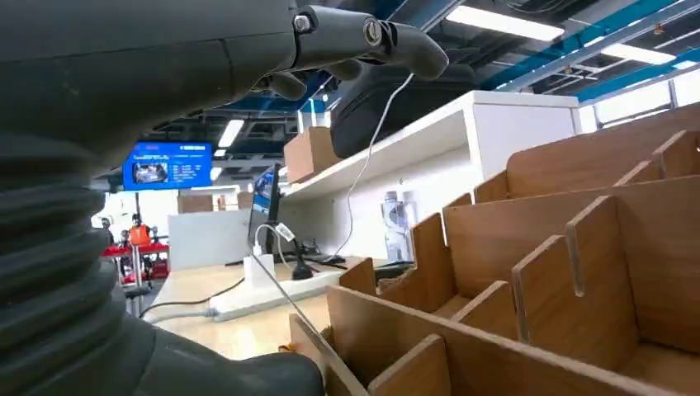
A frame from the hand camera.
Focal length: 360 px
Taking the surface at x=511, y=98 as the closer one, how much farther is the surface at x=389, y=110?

Roughly 12.7 cm farther from the camera.

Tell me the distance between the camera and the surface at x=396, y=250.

Maybe 86.8 cm.

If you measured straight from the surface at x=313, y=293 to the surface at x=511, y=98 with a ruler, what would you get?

Roughly 39.5 cm.

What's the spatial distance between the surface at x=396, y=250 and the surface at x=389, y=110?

That's roughly 40.8 cm.

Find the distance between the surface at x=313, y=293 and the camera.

Its depth is about 56.9 cm.

